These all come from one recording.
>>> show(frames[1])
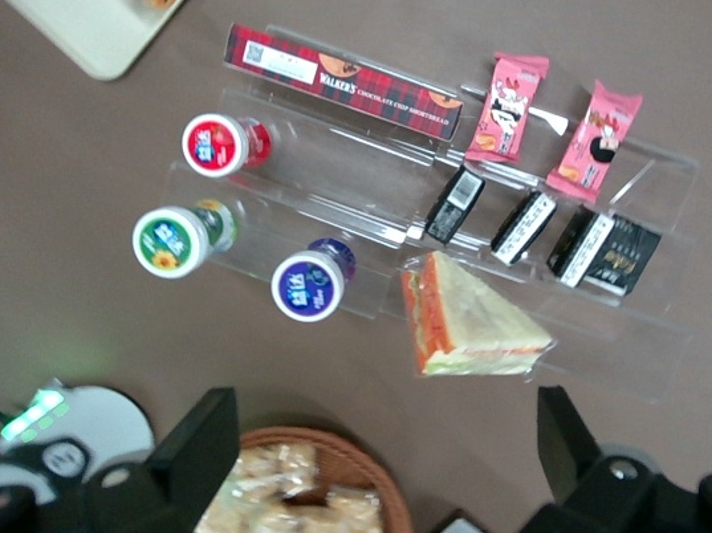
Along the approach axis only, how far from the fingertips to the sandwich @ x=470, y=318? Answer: The approach-axis offset between the TCP and the sandwich @ x=470, y=318 is 25.2 cm.
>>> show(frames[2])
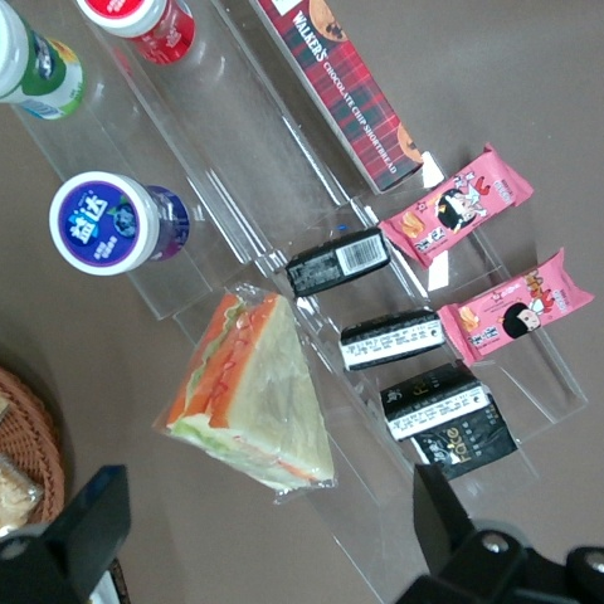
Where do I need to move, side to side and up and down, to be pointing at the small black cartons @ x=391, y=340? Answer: Lining up the fingers on the small black cartons @ x=391, y=340 means moving them 7.0 cm to the right and 0.2 cm up.
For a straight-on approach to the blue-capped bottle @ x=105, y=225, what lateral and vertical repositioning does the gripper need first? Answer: The gripper is lined up with the blue-capped bottle @ x=105, y=225 once it moves 9.6 cm to the left and 8.0 cm up.
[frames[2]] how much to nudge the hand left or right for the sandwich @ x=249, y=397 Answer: Compared with the fingertips, the sandwich @ x=249, y=397 sits off to the side by 2.1 cm to the left.
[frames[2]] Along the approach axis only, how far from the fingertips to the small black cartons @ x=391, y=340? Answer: Only counting the approach direction, the small black cartons @ x=391, y=340 is forward of the fingertip plane by 19.4 cm.
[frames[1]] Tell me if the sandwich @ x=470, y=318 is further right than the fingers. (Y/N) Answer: Y
